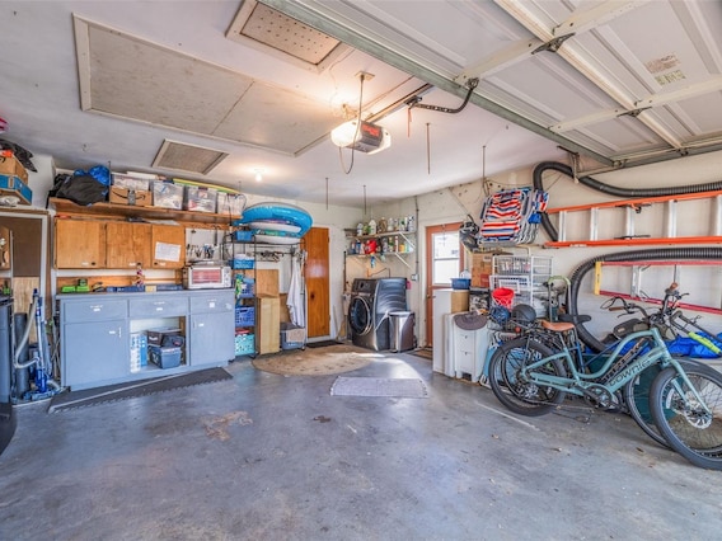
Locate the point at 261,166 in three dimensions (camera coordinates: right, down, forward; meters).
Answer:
(-1.22, -1.26, 4.20)

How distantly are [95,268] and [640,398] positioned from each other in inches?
227

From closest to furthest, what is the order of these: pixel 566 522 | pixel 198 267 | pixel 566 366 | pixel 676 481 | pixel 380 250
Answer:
pixel 566 522 → pixel 676 481 → pixel 566 366 → pixel 198 267 → pixel 380 250

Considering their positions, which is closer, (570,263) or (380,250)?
(570,263)

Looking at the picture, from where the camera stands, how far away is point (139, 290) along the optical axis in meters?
4.22

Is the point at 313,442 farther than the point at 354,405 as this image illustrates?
No

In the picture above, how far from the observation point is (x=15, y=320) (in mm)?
3432

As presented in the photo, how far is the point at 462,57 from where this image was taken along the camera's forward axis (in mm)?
1891

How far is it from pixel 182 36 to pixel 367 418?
9.89 feet

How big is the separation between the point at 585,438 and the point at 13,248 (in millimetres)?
5757

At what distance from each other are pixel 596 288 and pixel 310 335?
4.44 metres

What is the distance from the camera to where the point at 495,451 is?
2.50 metres

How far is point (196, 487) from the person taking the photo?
2077mm

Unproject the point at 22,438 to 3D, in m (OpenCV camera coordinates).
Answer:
(-2.65, 1.32, 2.66)

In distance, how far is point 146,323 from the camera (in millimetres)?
4573

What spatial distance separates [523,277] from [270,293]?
12.7ft

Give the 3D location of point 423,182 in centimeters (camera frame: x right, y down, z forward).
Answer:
(89, -126, 495)

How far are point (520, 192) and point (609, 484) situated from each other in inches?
117

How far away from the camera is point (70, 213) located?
164 inches

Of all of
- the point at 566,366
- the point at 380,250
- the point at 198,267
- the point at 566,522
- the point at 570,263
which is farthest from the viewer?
the point at 380,250

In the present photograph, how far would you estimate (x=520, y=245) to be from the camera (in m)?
4.27

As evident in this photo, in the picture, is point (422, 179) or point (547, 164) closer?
point (547, 164)

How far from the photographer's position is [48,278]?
395 centimetres
